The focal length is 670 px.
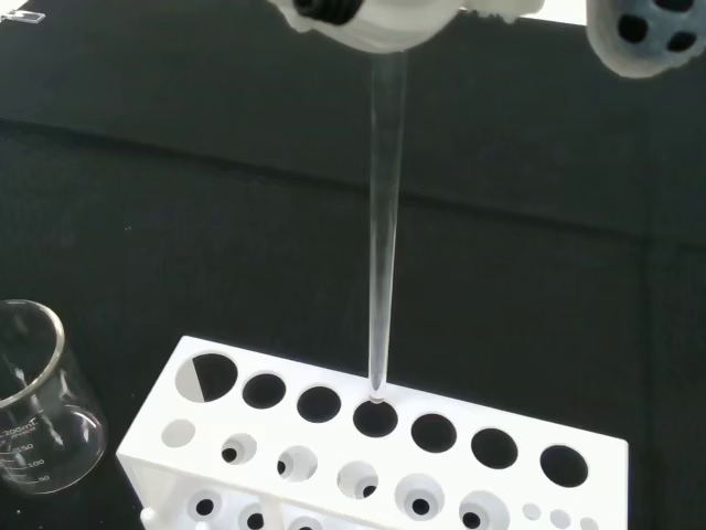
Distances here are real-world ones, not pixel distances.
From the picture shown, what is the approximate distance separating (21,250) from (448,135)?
14.84 inches

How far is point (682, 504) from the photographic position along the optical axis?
15.32 inches

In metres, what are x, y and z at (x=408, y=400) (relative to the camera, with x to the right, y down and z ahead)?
(0.026, 0.067, 0.338)

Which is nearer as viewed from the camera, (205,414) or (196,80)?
(205,414)

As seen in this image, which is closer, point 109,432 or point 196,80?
point 109,432

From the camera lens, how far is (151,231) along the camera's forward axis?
0.54 metres

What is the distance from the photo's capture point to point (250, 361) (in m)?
0.35

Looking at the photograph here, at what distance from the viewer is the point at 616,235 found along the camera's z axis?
1.761 feet

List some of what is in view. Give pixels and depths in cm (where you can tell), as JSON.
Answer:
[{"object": "rod", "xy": [385, 233]}, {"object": "white test tube rack", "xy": [331, 441], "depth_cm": 32.1}]

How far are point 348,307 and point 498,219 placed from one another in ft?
0.50

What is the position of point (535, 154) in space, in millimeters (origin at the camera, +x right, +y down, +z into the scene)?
(161, -101, 609)

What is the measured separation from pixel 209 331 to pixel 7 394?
131 millimetres

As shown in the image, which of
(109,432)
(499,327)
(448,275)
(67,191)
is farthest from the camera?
(67,191)

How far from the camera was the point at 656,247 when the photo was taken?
1.732ft

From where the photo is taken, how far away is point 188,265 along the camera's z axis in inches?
20.37

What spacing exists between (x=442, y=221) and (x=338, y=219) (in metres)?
0.09

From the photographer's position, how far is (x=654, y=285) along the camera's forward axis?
501 millimetres

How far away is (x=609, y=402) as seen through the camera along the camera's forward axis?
0.43m
